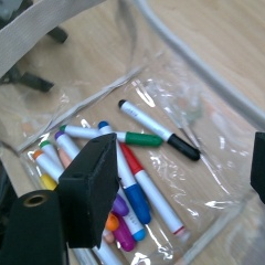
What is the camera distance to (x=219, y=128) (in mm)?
320

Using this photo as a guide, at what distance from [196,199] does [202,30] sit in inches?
11.00

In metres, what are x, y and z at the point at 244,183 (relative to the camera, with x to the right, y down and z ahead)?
(0.142, 0.065, 0.288)

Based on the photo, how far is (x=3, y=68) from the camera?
214 millimetres

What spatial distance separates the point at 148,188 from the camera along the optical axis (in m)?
0.285

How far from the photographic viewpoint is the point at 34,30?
0.746 ft

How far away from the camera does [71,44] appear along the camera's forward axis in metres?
0.410

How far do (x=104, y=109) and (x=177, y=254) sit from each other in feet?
0.689

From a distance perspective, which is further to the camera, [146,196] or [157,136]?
[157,136]

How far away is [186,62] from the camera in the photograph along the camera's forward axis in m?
0.370

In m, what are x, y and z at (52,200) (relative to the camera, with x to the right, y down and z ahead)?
(-0.022, 0.019, 0.069)

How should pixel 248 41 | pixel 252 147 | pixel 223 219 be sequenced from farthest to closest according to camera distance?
pixel 248 41 → pixel 252 147 → pixel 223 219

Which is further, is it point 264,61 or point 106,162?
point 264,61

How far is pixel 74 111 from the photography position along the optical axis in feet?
1.148

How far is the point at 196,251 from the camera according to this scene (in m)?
0.261

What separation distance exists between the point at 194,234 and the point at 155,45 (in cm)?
28.8

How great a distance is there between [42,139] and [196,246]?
0.789 feet
